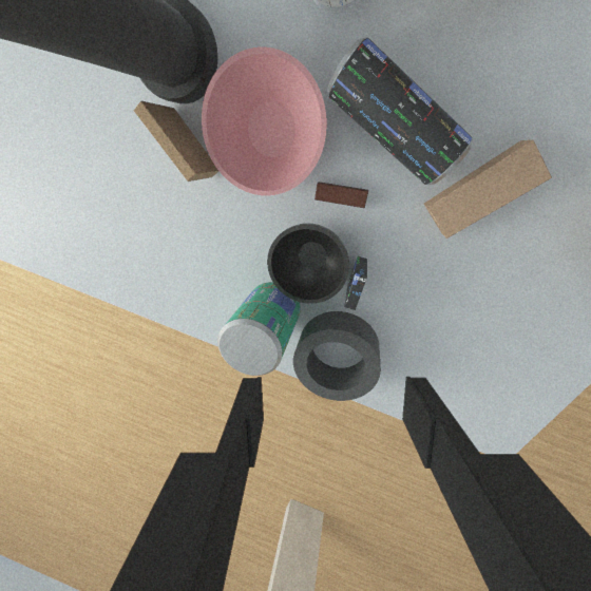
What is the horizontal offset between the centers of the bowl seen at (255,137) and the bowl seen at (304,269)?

147 millimetres

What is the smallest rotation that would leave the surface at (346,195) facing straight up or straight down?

0°

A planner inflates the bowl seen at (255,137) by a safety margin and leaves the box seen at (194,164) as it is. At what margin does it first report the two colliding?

14 millimetres

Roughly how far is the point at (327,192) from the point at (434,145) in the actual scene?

112 millimetres

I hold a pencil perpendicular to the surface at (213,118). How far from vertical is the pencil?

51°

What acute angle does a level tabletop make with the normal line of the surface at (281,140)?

90°

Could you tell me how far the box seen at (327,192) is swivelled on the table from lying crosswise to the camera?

8°

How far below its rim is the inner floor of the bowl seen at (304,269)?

39 millimetres

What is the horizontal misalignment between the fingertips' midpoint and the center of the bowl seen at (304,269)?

51 millimetres

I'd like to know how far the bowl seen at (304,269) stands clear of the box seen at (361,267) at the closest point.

5 millimetres

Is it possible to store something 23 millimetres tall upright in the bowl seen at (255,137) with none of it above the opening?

Yes

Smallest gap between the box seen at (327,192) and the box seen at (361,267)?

59 millimetres

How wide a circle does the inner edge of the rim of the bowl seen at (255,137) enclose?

118 millimetres

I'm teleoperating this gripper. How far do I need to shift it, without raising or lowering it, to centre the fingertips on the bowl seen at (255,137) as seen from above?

160 millimetres

